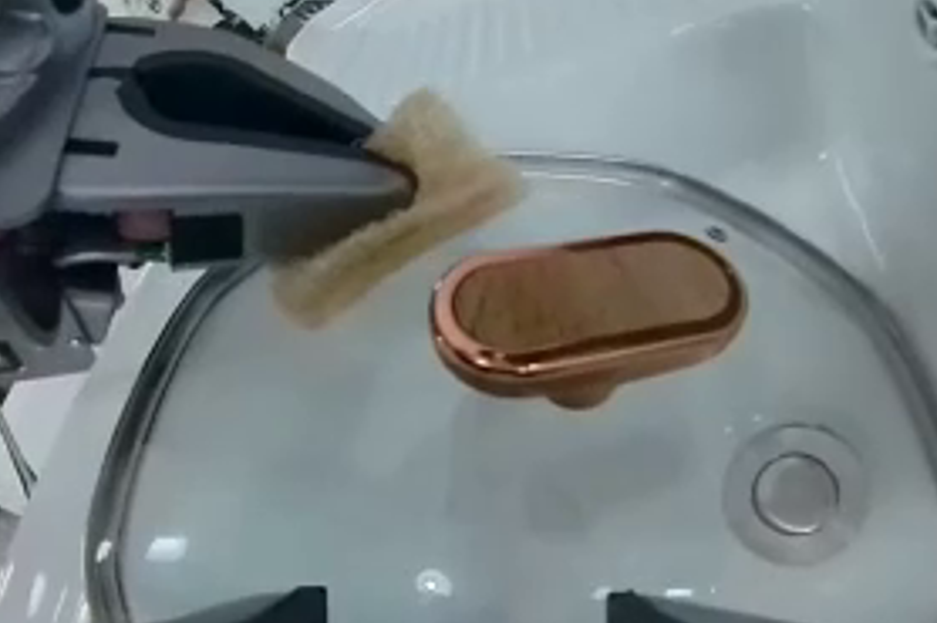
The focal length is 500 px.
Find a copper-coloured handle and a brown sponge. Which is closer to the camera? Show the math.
Copper-coloured handle: pixel (588, 311), depth ~ 11.1 cm
Brown sponge: pixel (443, 193), depth ~ 15.8 cm
Depths: 11.1 < 15.8
Closer: copper-coloured handle
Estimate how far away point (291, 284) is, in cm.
15.0
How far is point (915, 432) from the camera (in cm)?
17.2
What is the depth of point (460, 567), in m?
0.24
